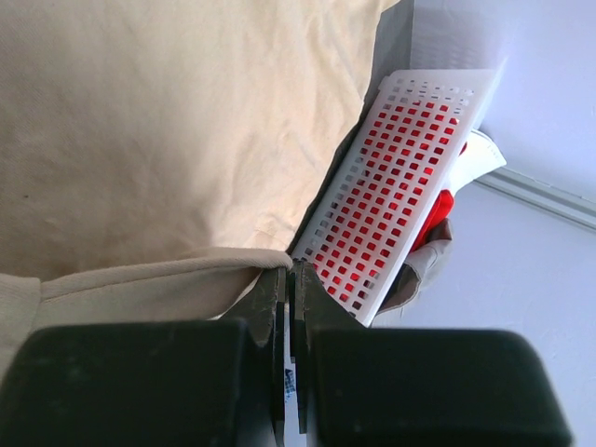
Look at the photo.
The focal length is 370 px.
The camera is separated from the spot at pixel x=69, y=305 by 0.133 m.
The difference in camera distance, the spot at pixel x=485, y=196 minus the spot at pixel x=185, y=282, is 0.431 m.
From the lens, the spot at pixel x=495, y=398 is about 0.030 m away.
Given the spot at pixel x=124, y=49 and the spot at pixel x=277, y=291, the farther one from the lens is the spot at pixel x=124, y=49.
The depth of the spot at pixel x=434, y=241 is 0.369 m.
In the real scene, the spot at pixel x=485, y=196 and the spot at pixel x=185, y=282 are separated by 0.553 m, point to point.
